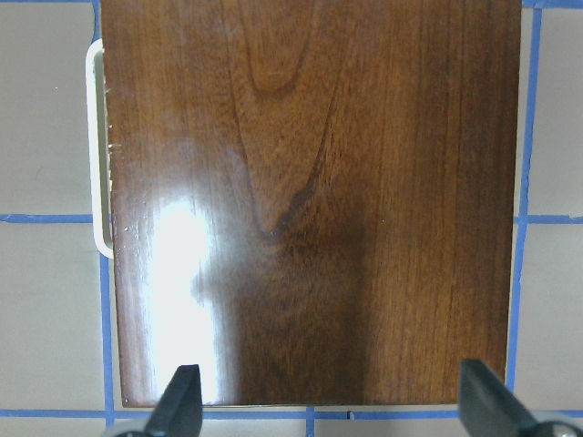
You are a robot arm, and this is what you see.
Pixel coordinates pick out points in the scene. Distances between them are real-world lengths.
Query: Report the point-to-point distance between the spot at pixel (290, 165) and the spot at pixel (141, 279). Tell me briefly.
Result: Just about 12cm.
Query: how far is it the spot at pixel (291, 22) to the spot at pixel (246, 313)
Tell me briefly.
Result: Roughly 19cm.
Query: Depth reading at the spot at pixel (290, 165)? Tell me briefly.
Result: I'd estimate 27cm.
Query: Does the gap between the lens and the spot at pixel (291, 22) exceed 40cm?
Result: No.
